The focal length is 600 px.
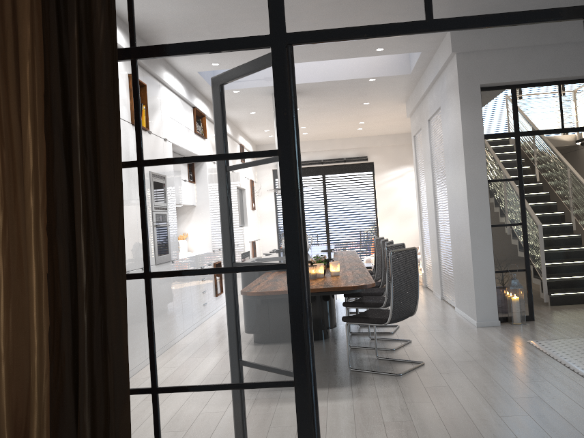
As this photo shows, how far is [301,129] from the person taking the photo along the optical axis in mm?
13353

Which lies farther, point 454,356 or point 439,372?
point 454,356

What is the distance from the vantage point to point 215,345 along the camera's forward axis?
9.01 feet

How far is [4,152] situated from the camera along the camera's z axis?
252 cm

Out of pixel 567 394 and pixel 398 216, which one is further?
pixel 398 216

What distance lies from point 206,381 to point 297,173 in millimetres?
1023

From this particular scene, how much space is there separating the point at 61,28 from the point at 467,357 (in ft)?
14.1

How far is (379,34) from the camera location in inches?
106

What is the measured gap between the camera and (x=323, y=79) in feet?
29.1

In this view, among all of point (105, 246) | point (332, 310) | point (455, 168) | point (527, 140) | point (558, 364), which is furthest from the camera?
point (527, 140)

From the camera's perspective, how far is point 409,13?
2684mm

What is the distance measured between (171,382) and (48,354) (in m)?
0.56

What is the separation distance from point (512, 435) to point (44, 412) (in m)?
2.51

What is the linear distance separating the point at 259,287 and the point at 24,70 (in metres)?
1.35

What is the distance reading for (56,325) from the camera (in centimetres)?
247

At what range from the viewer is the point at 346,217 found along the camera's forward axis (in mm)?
15406

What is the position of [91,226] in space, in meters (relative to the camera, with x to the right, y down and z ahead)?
(-0.81, 0.03, 2.45)

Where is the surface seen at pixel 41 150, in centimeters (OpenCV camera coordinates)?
(-104, -29, 252)

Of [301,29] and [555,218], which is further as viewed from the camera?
[555,218]

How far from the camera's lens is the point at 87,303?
2411 millimetres

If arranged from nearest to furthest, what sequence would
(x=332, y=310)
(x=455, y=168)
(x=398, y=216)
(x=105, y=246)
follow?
(x=105, y=246) < (x=332, y=310) < (x=455, y=168) < (x=398, y=216)

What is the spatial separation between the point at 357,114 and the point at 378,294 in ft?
19.3

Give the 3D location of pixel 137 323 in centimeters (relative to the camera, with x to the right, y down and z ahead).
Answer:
(-71, 47, 277)
